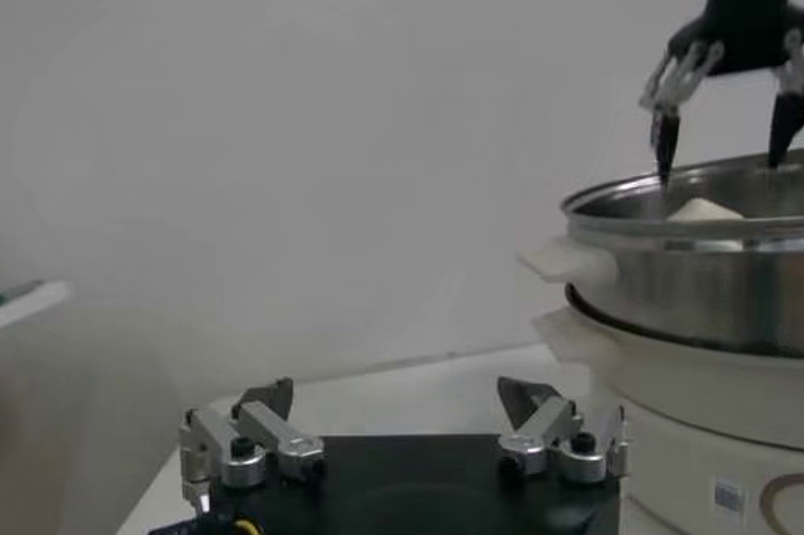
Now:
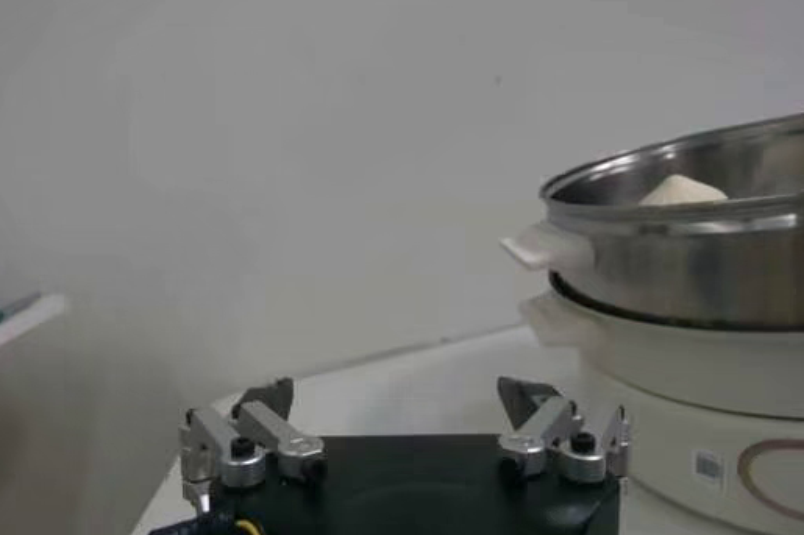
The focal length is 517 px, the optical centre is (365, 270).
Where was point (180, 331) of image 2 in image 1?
[181, 328]
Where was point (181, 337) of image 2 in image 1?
[182, 334]
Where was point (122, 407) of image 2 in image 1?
[116, 402]
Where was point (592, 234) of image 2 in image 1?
[614, 248]
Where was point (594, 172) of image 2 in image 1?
[617, 191]
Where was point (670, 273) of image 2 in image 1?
[695, 291]
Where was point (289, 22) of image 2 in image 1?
[313, 25]
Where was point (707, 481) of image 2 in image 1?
[727, 514]
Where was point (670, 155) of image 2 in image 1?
[695, 179]
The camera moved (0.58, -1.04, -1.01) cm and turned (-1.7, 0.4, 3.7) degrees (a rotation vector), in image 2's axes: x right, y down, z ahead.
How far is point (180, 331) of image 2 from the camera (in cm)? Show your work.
In image 1: (181, 328)
Lens distortion: small
With the camera's turn undone = (181, 328) rotated by (1.7, -0.4, -3.7) degrees = (181, 324)
Disparity in y = 324 - 331 = -7 px, too small to triangulate
Estimated depth ≈ 75.2 cm
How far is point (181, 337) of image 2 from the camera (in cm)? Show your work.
In image 1: (182, 334)
Lens distortion: small
With the camera's turn undone = (182, 334) rotated by (1.7, -0.4, -3.7) degrees = (183, 330)
Disparity in y = 330 - 337 = -7 px, too small to triangulate
Estimated depth ≈ 75.5 cm
